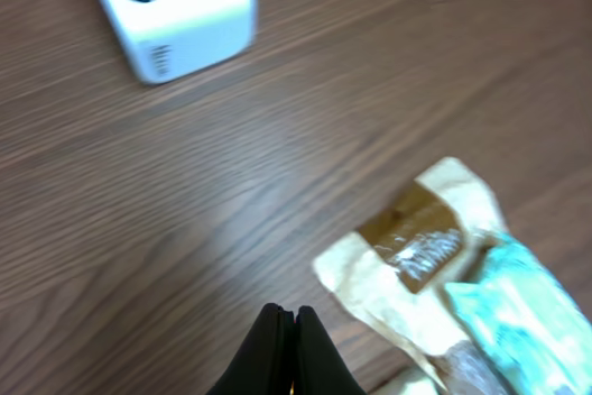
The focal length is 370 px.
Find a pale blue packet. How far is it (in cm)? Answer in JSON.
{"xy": [523, 318], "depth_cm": 25.2}
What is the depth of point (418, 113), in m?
0.32
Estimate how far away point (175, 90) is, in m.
0.28
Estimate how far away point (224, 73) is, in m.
0.29
